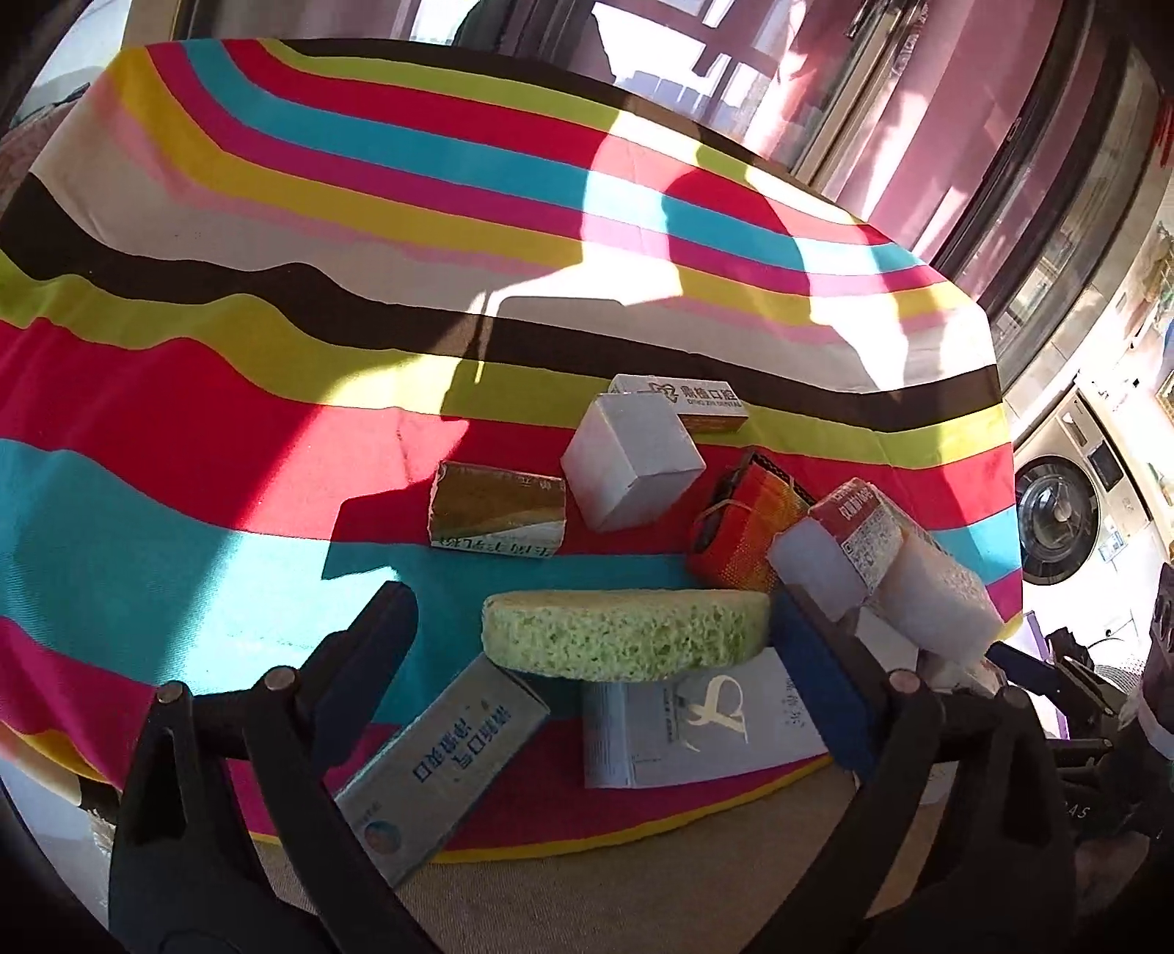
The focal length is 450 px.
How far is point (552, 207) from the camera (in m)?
0.35
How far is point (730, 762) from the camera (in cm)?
10.3
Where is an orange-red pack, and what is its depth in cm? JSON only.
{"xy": [745, 533], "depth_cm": 16.1}
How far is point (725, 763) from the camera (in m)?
0.10
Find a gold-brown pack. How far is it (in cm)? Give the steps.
Position in the image: (500, 514)
Edge pixels: (429, 503), (566, 519)
Apparent size = sqrt((566 - 429)^2 + (519 - 503)^2) = 138 px
True size: about 4.5 cm
Distance from the camera = focal length * true size / apparent size = 450 * 4.5 / 138 = 14.7 cm
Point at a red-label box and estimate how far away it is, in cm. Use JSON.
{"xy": [863, 536], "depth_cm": 13.9}
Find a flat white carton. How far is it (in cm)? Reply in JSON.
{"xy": [687, 397], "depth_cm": 24.0}
